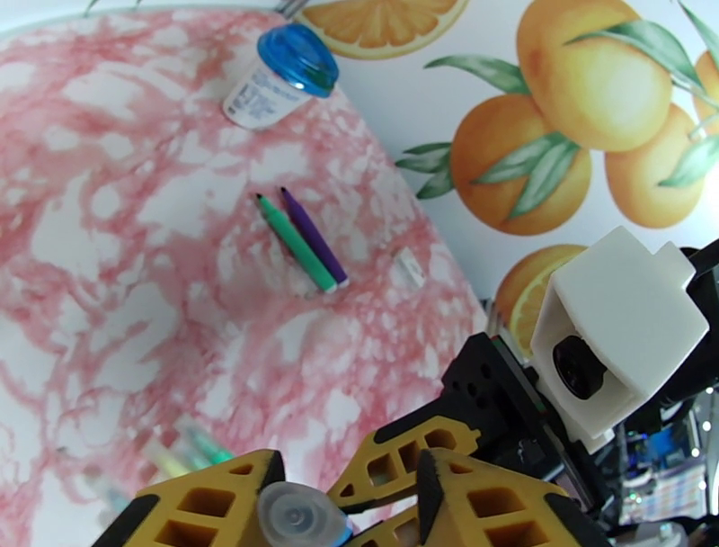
Input: What depth does the camera see the pen cap at (297, 517) at? (Unit: mm)
Output: ~62 mm.
Input: What depth does the camera see the spot at pixel (151, 280) at? (Unit: mm)
Output: ~253 mm.
Input: What depth does the camera see the spot at pixel (206, 63) at? (Unit: mm)
Output: ~369 mm.
